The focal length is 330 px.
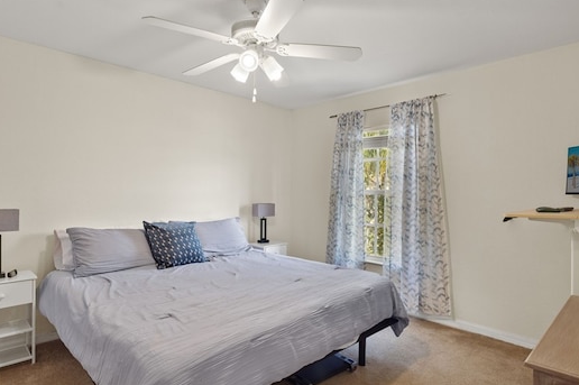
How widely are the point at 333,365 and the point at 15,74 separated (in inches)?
134

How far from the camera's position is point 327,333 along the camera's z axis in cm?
194

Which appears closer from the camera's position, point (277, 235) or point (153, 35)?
point (153, 35)

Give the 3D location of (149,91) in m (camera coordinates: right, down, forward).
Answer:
(-1.47, -1.06, 3.39)

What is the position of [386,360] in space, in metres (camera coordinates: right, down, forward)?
(0.75, 1.31, 2.55)

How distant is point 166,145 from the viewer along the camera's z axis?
11.6 feet

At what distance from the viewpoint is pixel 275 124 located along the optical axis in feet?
15.4

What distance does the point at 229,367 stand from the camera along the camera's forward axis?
4.66ft

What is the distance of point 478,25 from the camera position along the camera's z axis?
7.92 ft

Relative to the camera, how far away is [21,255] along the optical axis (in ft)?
8.66

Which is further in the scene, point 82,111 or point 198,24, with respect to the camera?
point 82,111

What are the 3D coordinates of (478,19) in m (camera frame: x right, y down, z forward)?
(1.32, -1.21, 2.34)

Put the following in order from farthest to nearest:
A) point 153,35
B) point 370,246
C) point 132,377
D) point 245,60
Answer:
1. point 370,246
2. point 153,35
3. point 245,60
4. point 132,377

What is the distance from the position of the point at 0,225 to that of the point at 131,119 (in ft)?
4.82

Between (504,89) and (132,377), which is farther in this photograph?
(504,89)

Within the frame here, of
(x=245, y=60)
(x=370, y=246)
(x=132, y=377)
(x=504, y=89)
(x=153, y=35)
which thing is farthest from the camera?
(x=370, y=246)

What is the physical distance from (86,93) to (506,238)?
4.07 meters

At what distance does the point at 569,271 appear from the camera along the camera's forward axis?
2676 mm

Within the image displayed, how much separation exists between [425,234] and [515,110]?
4.51 ft

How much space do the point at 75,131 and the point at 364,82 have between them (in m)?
2.95

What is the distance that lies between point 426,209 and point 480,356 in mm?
1363

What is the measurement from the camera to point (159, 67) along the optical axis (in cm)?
322

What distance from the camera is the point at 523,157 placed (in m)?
2.93
